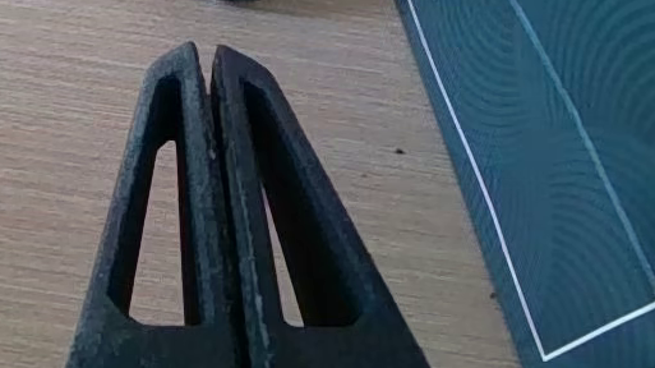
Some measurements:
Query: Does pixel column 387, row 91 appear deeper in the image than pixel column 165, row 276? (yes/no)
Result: yes
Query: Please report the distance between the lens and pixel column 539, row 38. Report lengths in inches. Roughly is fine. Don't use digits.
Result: eight inches
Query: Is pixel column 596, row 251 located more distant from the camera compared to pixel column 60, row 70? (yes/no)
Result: no
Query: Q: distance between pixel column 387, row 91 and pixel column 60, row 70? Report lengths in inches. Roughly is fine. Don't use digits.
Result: four inches
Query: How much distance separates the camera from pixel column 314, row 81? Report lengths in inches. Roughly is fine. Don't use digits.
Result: ten inches
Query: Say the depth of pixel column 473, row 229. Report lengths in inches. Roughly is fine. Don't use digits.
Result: ten inches
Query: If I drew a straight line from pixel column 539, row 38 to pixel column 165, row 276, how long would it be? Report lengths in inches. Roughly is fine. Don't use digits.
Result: four inches
